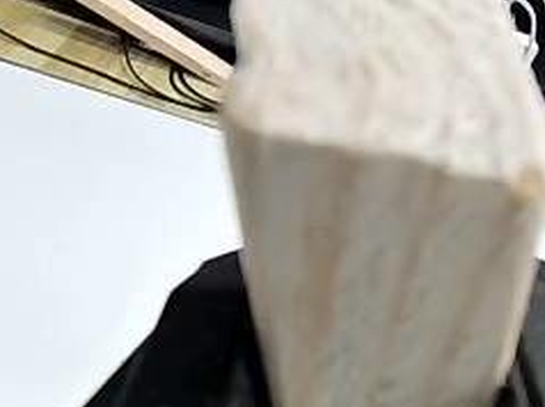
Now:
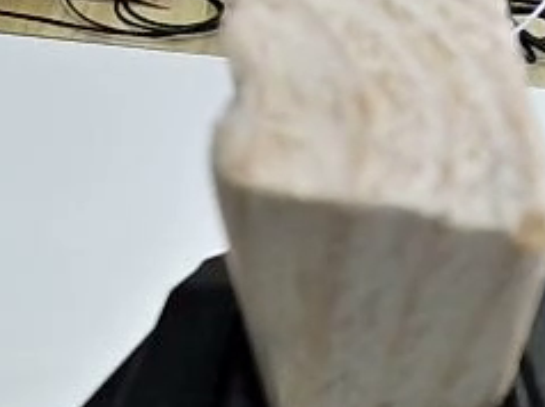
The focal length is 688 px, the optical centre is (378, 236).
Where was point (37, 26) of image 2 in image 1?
[94, 79]
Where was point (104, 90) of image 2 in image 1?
[151, 156]
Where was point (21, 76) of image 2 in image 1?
[74, 127]
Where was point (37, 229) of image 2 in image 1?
[66, 284]
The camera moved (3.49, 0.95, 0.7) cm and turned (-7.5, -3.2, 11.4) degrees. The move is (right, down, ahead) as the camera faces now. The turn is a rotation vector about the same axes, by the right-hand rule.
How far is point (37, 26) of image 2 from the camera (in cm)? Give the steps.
In image 1: (94, 79)
Lens distortion: small
Without the rotation = (94, 79) rotated by (7.5, 3.2, -11.4) degrees = (95, 43)
Disparity in x = 95 − 37 = 58 px
Pixels from centre = 95 − 378 = -283 px
Depth = (focal length × move right − pixels from centre × move ahead) / disparity = (688 × 3.49 − (-283) × 0.7) / 58 = (2401.12 − (-198.1)) / 58 = 2599.22 / 58 = 44.8 cm
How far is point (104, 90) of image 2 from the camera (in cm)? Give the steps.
In image 1: (151, 156)
Lens distortion: small
Without the rotation = (151, 156) rotated by (7.5, 3.2, -11.4) degrees = (168, 109)
Disparity in x = 168 − 104 = 64 px
Pixels from centre = 168 − 378 = -210 px
Depth = (focal length × move right − pixels from centre × move ahead) / disparity = (688 × 3.49 − (-210) × 0.7) / 64 = (2401.12 − (-147)) / 64 = 2548.12 / 64 = 39.8 cm
